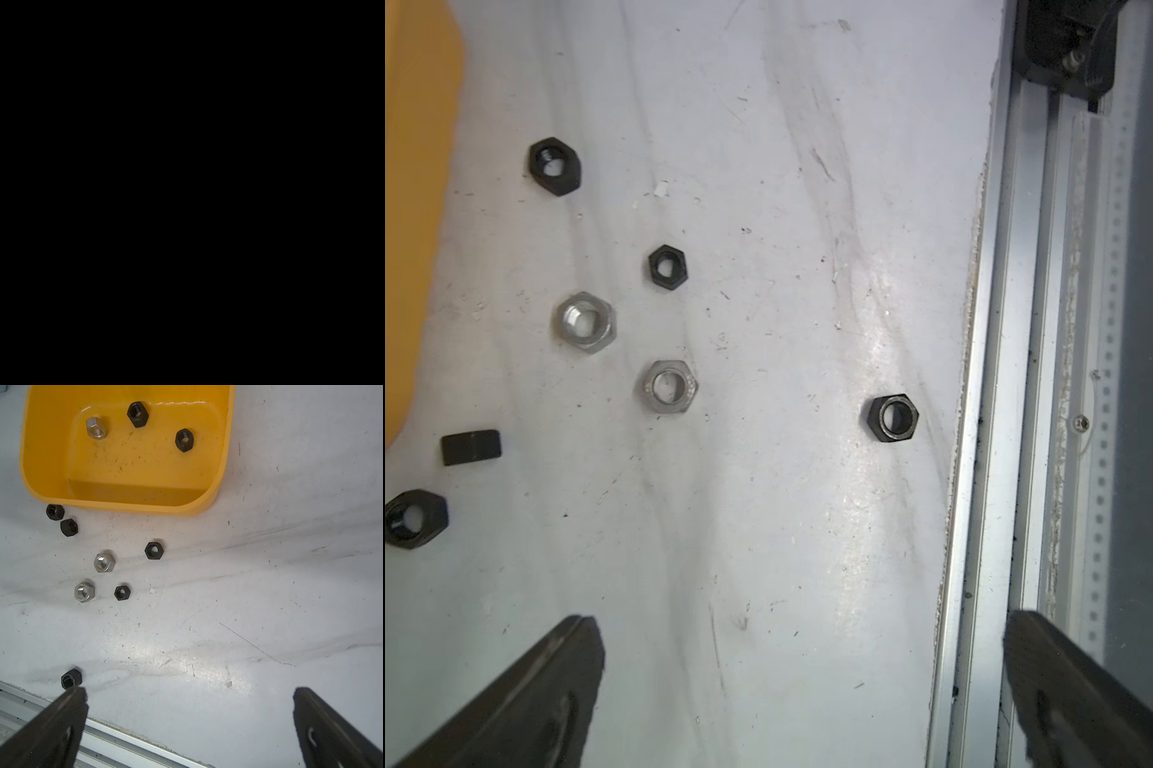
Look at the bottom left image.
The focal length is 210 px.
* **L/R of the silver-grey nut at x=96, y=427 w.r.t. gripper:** Left.
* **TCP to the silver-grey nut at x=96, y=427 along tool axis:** 27.4 cm.
